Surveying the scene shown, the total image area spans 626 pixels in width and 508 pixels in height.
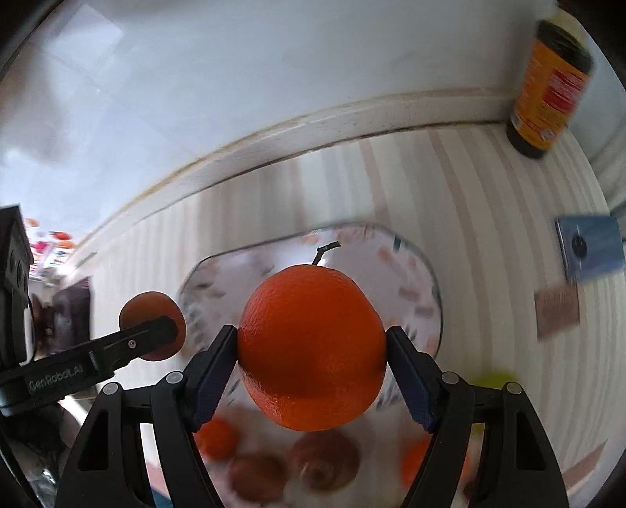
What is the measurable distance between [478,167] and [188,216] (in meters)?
0.380

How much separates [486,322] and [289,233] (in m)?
0.221

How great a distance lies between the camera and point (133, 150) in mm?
199

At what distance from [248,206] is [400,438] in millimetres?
309

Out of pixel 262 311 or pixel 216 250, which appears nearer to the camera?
pixel 262 311

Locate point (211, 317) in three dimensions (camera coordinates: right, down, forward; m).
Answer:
(-0.116, 0.061, 0.260)

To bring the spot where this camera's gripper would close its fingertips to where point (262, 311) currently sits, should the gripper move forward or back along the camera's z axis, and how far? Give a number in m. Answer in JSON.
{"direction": "back", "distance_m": 0.035}

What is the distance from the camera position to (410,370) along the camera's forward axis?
7.5 cm

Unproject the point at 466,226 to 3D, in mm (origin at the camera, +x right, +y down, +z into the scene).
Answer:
(152, -38, 200)

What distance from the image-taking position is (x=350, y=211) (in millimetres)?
241

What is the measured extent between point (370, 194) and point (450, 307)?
0.137 meters

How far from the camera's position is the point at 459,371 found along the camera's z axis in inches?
7.05

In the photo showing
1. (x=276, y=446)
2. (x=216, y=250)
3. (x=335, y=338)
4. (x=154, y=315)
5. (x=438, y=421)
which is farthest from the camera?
(x=216, y=250)

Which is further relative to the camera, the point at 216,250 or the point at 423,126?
the point at 216,250

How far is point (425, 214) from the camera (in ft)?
0.706

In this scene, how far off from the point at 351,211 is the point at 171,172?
0.234m

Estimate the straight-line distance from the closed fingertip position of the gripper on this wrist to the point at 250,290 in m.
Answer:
0.140

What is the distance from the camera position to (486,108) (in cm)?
17.4

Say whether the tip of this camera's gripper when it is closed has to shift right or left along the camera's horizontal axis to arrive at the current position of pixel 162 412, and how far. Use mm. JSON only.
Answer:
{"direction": "left", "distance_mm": 43}

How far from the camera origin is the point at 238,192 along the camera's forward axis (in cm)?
29.1

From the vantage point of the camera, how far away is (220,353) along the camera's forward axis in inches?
3.28

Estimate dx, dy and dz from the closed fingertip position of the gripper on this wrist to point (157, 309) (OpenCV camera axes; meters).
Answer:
(-0.111, -0.005, 0.017)

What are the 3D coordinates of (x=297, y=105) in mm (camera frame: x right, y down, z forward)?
(-13, -155, 197)

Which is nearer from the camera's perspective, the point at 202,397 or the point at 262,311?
the point at 202,397

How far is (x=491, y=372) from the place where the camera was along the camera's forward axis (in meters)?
0.167

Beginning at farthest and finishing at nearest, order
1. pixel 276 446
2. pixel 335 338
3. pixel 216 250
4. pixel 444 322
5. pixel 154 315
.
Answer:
1. pixel 216 250
2. pixel 276 446
3. pixel 444 322
4. pixel 154 315
5. pixel 335 338

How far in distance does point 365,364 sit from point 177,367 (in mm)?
298
